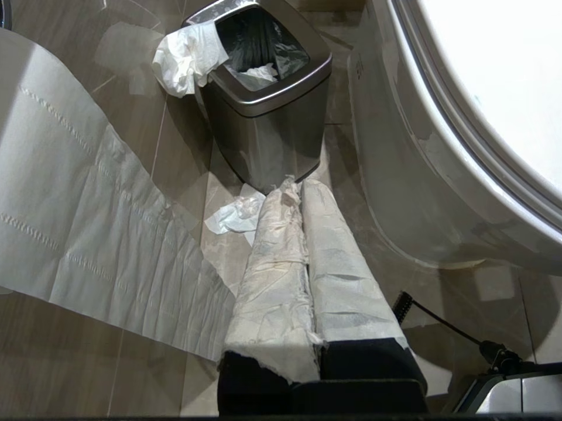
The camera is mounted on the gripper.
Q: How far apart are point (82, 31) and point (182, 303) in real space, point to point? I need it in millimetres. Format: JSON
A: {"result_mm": 266}
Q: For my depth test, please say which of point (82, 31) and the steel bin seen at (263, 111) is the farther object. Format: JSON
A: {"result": "steel bin seen at (263, 111)"}
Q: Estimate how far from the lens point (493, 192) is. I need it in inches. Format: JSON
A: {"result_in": 13.7}
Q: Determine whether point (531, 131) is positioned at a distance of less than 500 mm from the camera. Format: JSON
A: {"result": true}
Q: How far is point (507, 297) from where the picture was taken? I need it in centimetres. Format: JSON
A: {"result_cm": 66.9}
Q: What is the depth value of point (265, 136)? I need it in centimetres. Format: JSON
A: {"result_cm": 64.4}
